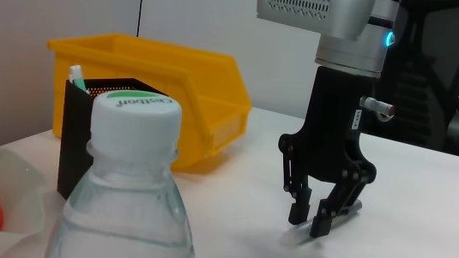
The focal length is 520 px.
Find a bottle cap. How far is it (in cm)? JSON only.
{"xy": [135, 124], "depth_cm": 17.4}
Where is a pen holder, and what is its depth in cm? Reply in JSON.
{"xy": [75, 159], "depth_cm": 46.2}
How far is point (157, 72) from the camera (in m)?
0.555
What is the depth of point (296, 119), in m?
0.858
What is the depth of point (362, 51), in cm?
37.6
